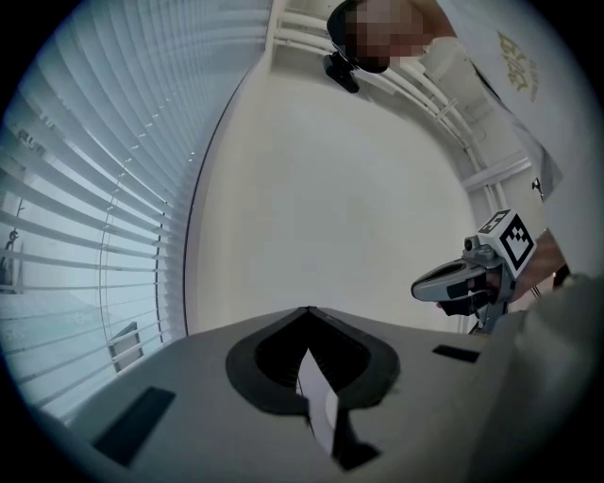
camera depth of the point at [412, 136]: 39.7 inches
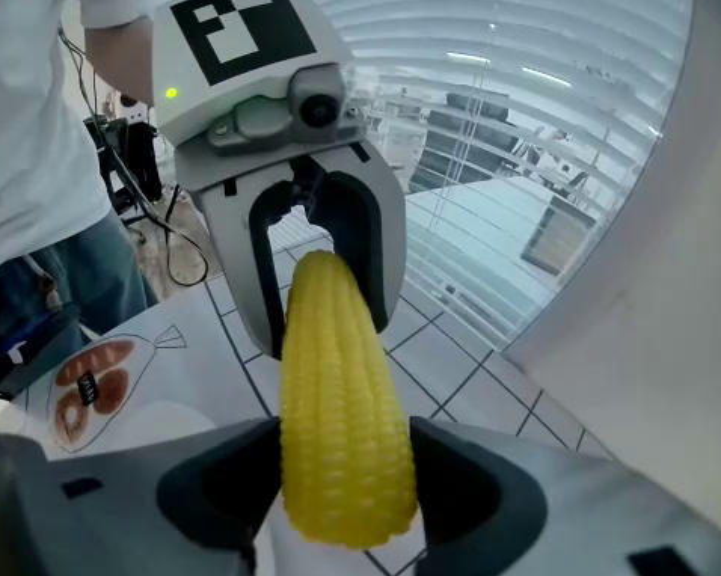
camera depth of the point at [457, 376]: 7.8 inches
